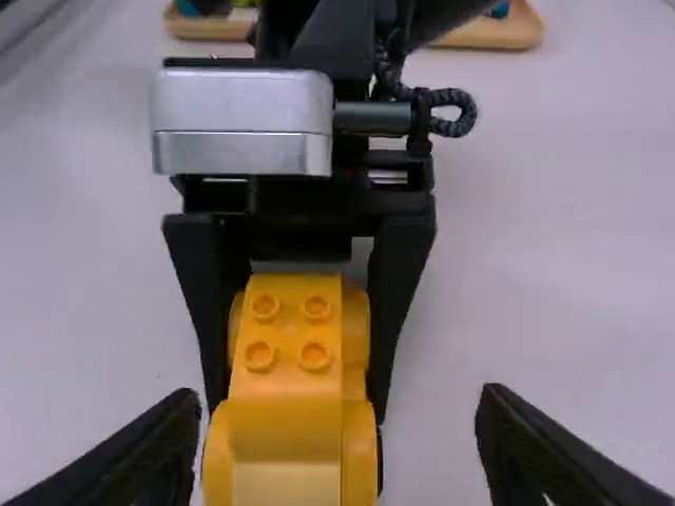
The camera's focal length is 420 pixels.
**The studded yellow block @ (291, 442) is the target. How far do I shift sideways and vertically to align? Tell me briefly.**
Approximately 1.4 cm left and 2.3 cm down.

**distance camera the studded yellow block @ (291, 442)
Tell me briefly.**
Roughly 11.4 cm from the viewpoint.

